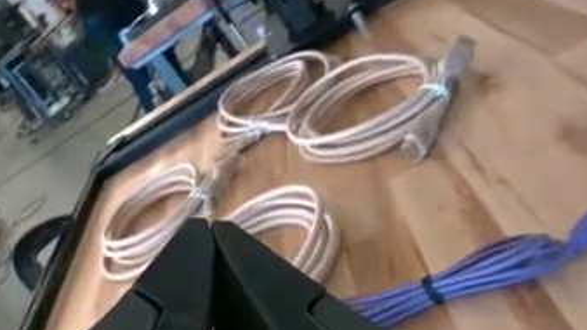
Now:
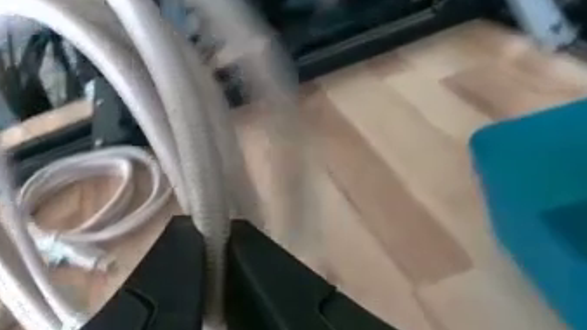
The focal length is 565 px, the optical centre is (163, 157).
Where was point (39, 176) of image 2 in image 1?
[231, 91]
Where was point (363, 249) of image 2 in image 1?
[506, 49]
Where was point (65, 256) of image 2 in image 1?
[262, 128]
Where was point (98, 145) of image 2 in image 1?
[274, 58]
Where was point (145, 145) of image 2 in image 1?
[315, 46]
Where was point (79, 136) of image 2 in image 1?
[259, 59]
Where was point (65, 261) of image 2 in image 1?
[264, 131]
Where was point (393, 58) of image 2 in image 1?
out of view
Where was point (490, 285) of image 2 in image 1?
out of view
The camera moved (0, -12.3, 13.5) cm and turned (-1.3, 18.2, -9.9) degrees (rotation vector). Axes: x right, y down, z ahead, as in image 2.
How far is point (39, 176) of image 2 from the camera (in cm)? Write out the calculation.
Match in image 1: (231, 91)
Lens distortion: small
Corrected for the turn = (231, 91) rotated by (1.3, -18.2, 9.9) degrees = (62, 74)
Disparity in y = 74 − 176 = -102 px
Pixels from centre = 74 − 157 = -83 px
Depth = (focal length × move down − pixels from centre × move ahead) ÷ disparity = (565 × (-12.3) − (-83) × 13.5) ÷ (-102) = (-6949.5 − (-1120.5)) ÷ (-102) = -5829 ÷ (-102) = 57.1 cm
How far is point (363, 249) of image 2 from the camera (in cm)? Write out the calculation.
Match in image 1: (506, 49)
Lens distortion: small
Corrected for the turn = (506, 49) rotated by (1.3, -18.2, 9.9) degrees = (308, 89)
Disparity in y = 89 − 249 = -160 px
Pixels from centre = 89 − 157 = -68 px
Depth = (focal length × move down − pixels from centre × move ahead) ÷ disparity = (565 × (-12.3) − (-68) × 13.5) ÷ (-160) = (-6949.5 − (-918)) ÷ (-160) = -6031.5 ÷ (-160) = 37.7 cm
